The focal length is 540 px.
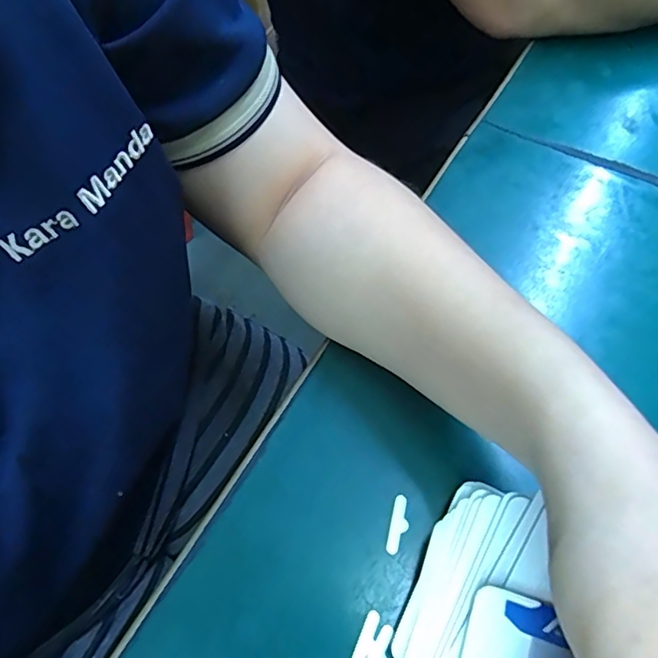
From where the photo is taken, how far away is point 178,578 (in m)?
0.243

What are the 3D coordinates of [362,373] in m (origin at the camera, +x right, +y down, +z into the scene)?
(0.018, 0.024, 0.290)

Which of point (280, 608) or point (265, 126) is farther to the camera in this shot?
point (265, 126)

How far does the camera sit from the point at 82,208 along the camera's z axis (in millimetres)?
185

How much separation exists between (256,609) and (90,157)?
0.644 ft

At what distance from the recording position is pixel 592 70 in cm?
40.6

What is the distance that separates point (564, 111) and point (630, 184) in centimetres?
7.7

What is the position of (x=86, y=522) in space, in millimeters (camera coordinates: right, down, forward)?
(-108, 86, 238)

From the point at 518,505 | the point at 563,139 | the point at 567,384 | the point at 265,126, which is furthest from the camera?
the point at 563,139

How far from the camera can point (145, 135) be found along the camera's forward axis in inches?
7.92

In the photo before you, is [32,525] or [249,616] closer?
[32,525]

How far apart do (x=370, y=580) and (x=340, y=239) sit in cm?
15.7

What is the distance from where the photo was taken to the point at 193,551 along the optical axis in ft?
0.813

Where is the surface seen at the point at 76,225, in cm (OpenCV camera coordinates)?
(-8.8, -3.6, 18.7)

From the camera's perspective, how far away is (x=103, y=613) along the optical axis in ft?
1.122

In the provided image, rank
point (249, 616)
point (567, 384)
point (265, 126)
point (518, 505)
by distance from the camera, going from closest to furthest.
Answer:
point (567, 384) → point (518, 505) → point (249, 616) → point (265, 126)

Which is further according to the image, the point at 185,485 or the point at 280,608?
the point at 185,485

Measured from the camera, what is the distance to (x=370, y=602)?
0.237 m

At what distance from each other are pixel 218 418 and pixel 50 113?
0.277 m

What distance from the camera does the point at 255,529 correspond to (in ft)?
0.831

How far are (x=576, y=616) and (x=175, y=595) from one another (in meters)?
0.174

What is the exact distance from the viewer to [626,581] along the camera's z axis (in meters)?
0.130

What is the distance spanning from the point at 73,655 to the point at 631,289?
0.401 m
